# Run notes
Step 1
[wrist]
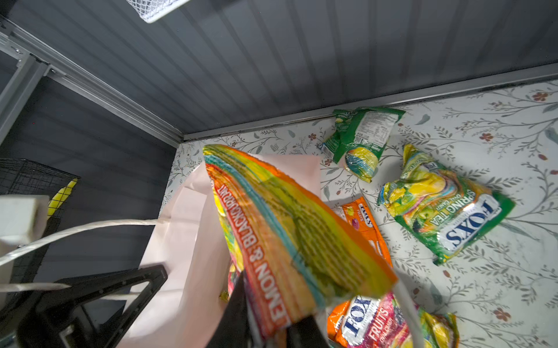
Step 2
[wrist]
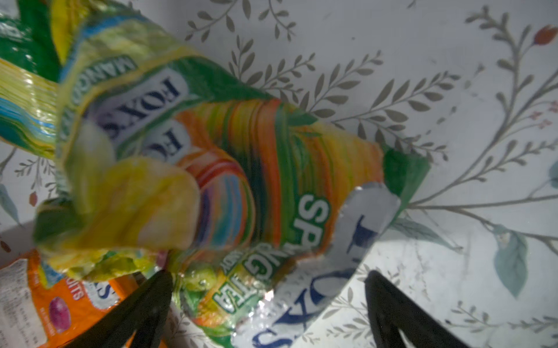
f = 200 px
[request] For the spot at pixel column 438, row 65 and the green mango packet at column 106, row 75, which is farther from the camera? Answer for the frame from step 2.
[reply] The spot at pixel column 438, row 65.
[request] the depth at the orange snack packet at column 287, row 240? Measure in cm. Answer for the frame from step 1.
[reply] 7.5cm.
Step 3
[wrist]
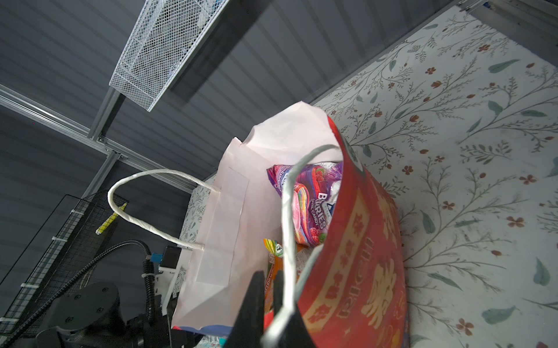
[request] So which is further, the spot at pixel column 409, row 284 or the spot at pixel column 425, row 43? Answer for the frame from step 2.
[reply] The spot at pixel column 409, row 284.
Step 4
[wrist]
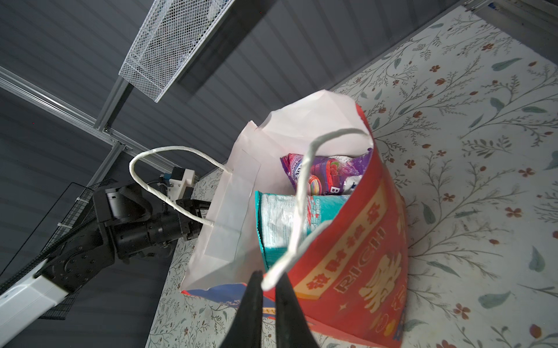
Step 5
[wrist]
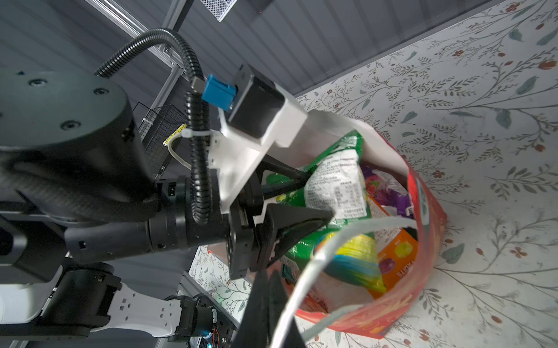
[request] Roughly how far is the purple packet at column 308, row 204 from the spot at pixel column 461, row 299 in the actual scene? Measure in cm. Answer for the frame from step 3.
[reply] 22.2cm.
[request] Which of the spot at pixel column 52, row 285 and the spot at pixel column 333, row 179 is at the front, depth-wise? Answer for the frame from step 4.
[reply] The spot at pixel column 333, row 179.
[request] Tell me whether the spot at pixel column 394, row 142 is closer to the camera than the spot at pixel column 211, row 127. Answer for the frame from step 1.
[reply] Yep.
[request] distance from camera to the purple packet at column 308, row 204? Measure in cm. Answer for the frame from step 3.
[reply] 23.4cm.
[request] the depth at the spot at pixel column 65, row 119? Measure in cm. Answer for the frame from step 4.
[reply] 73.0cm.
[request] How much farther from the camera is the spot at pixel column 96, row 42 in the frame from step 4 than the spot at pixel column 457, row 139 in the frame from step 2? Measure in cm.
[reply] 46.1cm.
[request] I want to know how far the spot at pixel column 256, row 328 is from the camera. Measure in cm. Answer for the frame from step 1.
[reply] 6.1cm.
